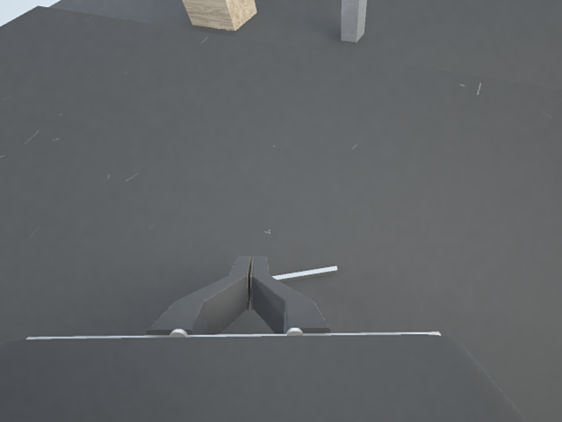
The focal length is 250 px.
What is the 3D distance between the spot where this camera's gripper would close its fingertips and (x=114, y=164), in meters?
0.208

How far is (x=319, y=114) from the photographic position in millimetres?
233

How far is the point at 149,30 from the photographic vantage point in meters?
0.412

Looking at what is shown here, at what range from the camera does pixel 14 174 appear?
275 millimetres

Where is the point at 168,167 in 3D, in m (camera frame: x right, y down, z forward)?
(-0.105, -0.041, 0.234)

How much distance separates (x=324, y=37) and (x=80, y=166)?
166.1 centimetres

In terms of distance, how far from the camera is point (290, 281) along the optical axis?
0.159 metres

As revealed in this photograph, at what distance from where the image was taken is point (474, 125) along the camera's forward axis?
0.636 feet

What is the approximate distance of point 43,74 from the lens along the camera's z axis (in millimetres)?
401

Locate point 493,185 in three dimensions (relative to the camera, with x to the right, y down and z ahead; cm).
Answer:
(14.0, -1.7, 16.6)

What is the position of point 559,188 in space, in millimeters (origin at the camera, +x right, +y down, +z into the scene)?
(174, -14, 157)

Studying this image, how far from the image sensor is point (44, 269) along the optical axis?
0.658 ft

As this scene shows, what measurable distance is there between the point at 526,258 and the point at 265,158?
0.183m

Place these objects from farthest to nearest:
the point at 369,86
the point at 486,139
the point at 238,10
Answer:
the point at 238,10, the point at 369,86, the point at 486,139

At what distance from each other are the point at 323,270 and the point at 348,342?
8.8 centimetres

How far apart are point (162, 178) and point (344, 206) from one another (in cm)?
16.4

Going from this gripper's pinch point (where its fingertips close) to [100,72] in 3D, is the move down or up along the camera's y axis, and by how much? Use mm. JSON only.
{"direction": "up", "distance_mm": 233}

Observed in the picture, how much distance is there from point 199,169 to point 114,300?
119mm

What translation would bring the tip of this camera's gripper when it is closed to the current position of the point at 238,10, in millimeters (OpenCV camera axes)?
(-276, -1402, 1585)

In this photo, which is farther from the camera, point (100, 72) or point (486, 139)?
point (100, 72)

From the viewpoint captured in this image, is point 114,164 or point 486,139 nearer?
point 486,139

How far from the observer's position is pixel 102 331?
165 millimetres

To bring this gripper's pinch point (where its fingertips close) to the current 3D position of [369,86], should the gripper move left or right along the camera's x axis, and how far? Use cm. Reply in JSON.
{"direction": "right", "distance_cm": 9.9}

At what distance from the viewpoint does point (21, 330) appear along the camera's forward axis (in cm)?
17.7

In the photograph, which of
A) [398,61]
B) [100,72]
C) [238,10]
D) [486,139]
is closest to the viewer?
[486,139]

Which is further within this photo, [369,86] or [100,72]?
[100,72]

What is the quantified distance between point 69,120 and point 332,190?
0.338 meters
